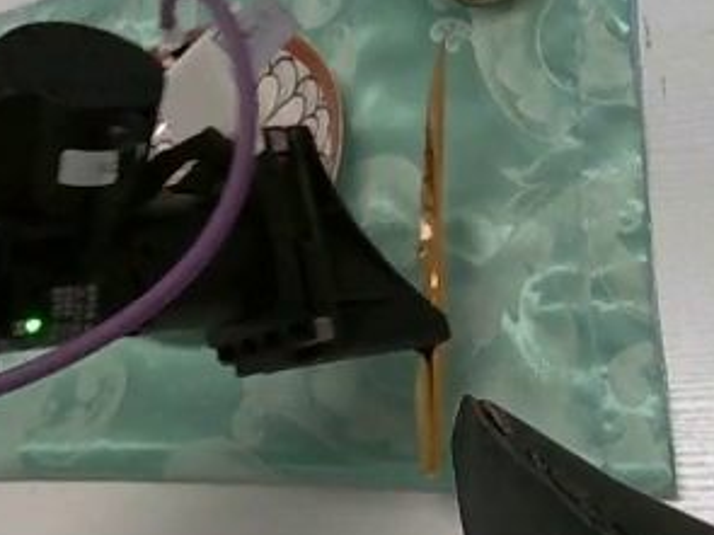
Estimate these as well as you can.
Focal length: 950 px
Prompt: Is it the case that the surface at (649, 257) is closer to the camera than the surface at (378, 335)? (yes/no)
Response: No.

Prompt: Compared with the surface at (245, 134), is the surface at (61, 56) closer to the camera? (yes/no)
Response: Yes.

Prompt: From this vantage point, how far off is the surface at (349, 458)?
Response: 50.2cm.

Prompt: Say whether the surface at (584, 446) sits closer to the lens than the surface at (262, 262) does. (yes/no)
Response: No.

